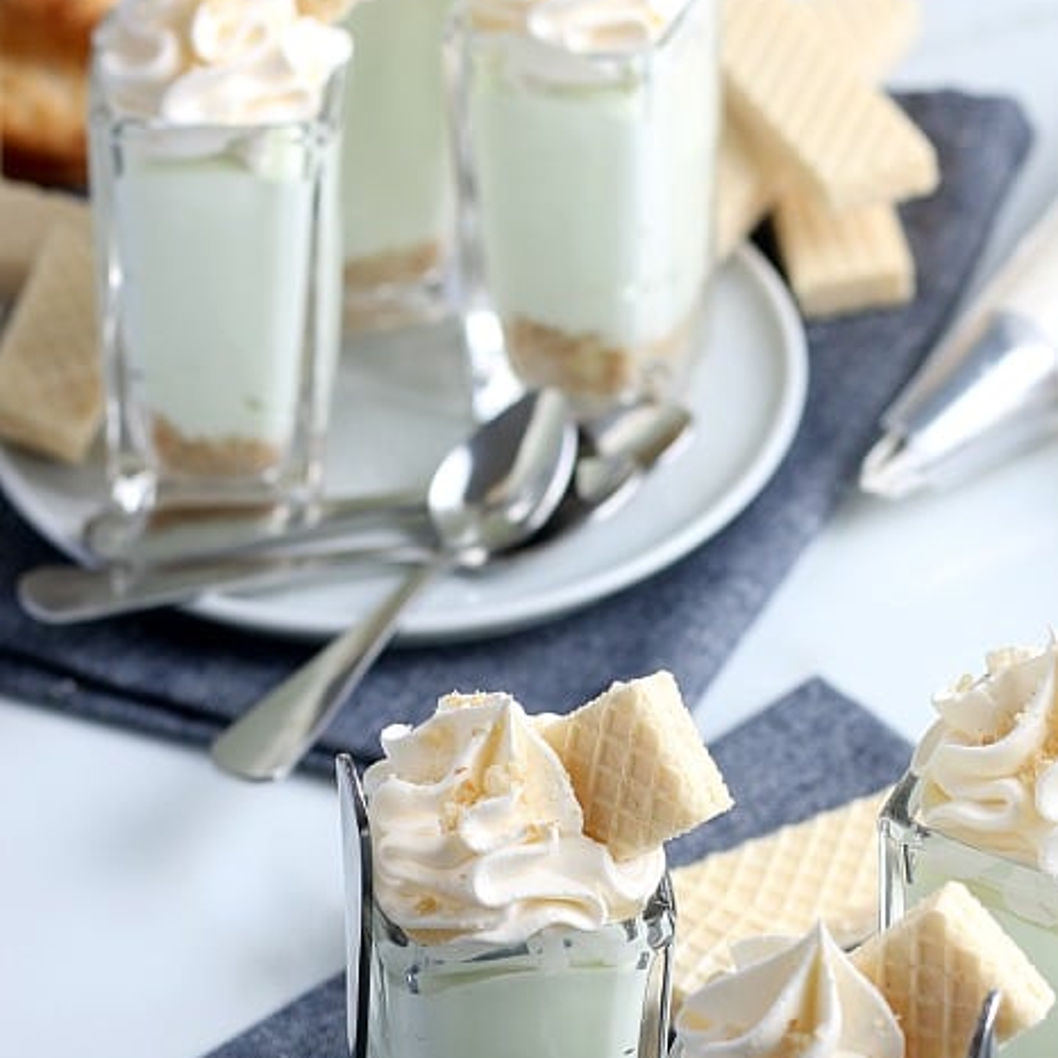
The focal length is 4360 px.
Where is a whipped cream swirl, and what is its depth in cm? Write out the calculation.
Position in the image: (489, 832)
Opposite edges: (382, 743), (620, 920)
Size in the image = sqrt((620 - 382)^2 + (920 - 743)^2) = 297 px
Actual size: about 4.8 cm
Depth = focal length * actual size / size in the image = 4360 * 4.8 / 297 = 70.5 cm
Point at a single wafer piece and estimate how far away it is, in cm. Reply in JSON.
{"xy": [813, 96], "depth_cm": 104.1}
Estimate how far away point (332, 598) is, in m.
0.933
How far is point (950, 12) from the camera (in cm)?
116.5
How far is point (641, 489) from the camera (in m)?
0.970
